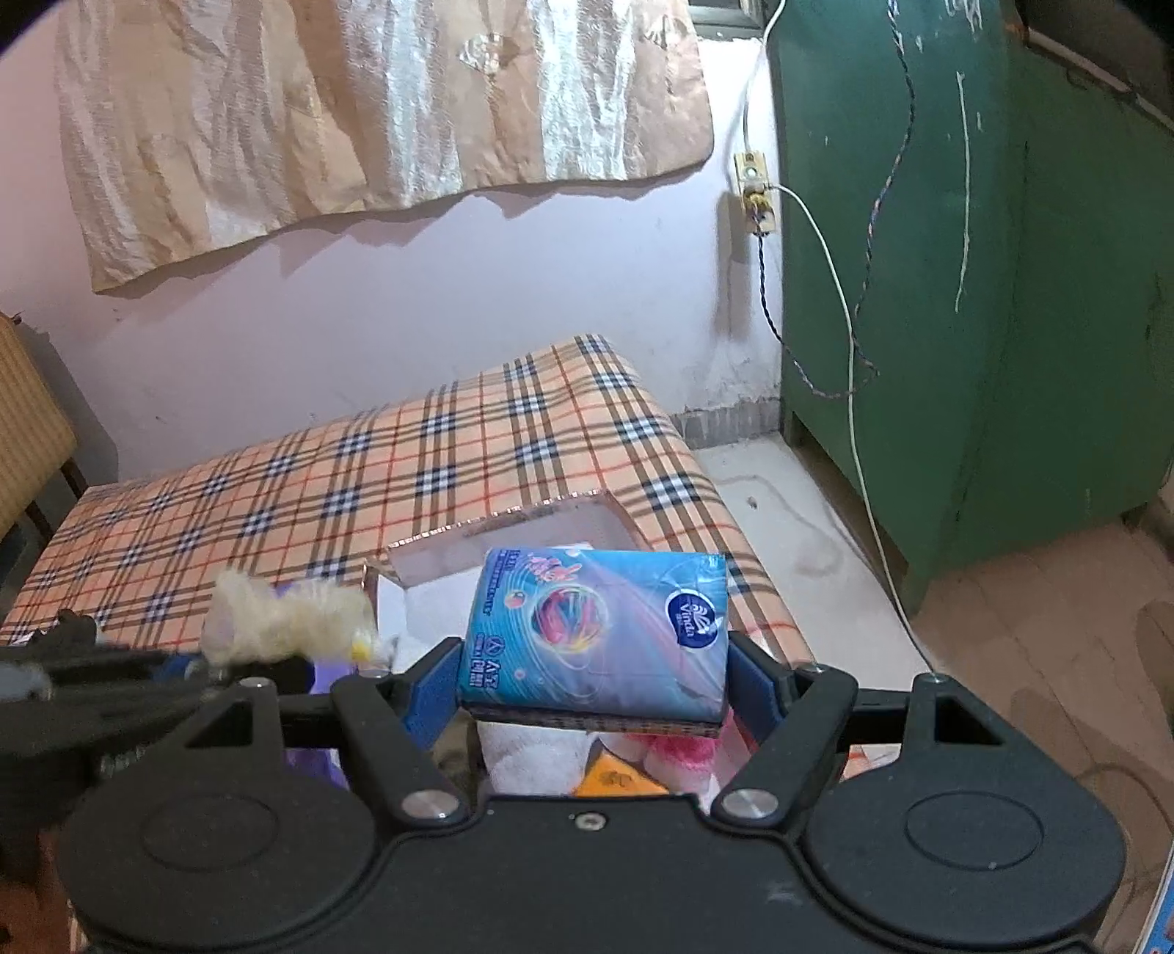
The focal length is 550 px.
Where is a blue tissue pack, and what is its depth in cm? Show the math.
Position in the image: (609, 641)
Opposite edges: (467, 633), (727, 645)
Span in pixels = sqrt((727 - 467)^2 + (645 - 633)^2) = 260 px
Real span: about 6.3 cm
Distance from the camera = focal length * real span / span in pixels = 550 * 6.3 / 260 = 13.3 cm
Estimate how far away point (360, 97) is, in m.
0.655
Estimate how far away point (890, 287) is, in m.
0.647
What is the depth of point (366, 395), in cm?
104.3
